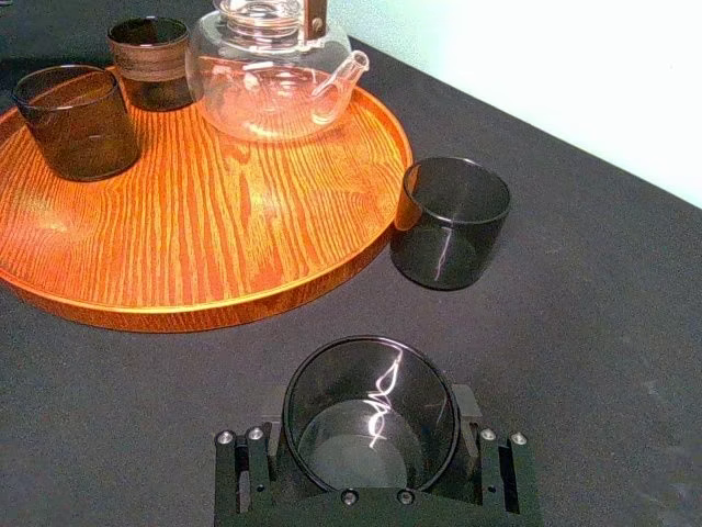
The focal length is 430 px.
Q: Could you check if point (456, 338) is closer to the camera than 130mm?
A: No.
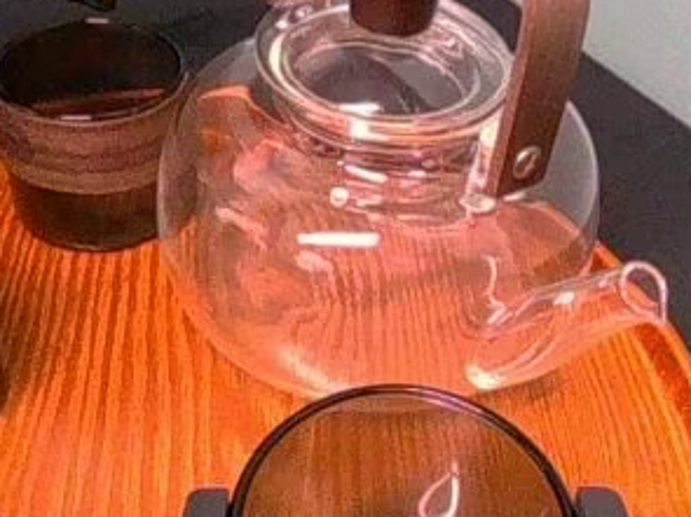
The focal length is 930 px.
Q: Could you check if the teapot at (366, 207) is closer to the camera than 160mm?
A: No.
